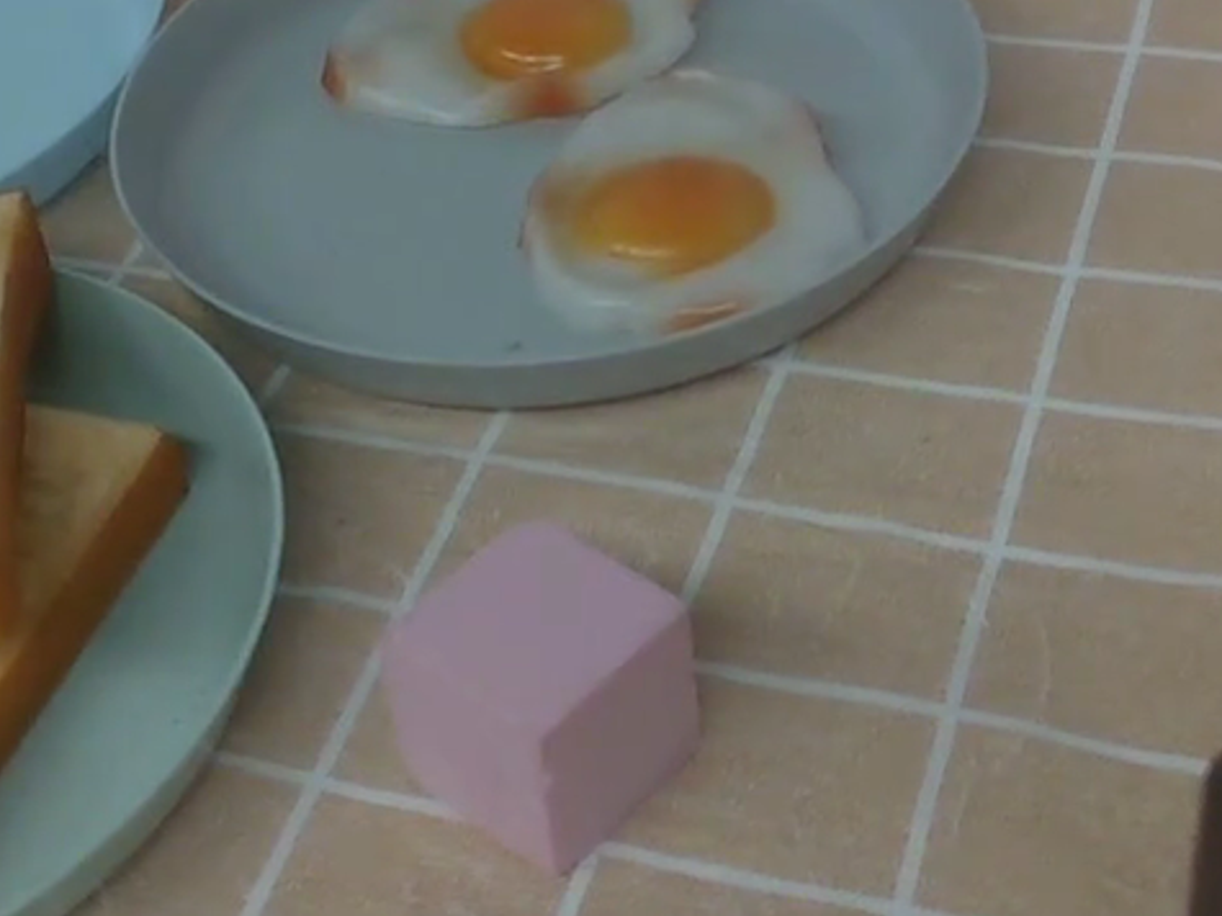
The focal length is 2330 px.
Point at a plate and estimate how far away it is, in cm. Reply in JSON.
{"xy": [325, 217], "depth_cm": 49.4}
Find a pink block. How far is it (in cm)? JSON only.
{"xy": [541, 654], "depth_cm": 35.1}
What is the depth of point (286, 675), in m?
0.400
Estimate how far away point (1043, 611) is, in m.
0.391
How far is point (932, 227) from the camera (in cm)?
47.2
